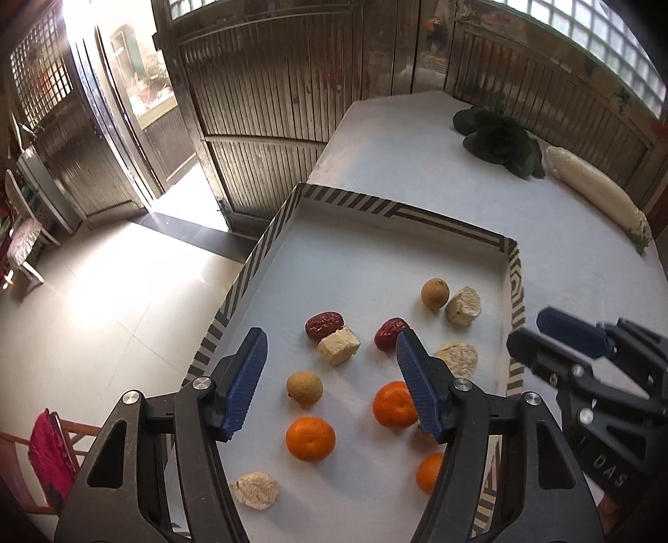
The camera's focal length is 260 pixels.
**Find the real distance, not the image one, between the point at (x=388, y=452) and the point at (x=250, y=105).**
About 89.0 cm

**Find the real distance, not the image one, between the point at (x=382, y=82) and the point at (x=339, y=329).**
About 59.7 cm

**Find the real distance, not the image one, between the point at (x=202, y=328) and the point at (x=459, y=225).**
About 111.2 cm

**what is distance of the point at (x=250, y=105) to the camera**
About 66.4 cm

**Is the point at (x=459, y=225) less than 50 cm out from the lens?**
Yes

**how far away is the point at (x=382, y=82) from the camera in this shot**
About 49.0 cm

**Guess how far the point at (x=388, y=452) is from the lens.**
About 14.7 cm

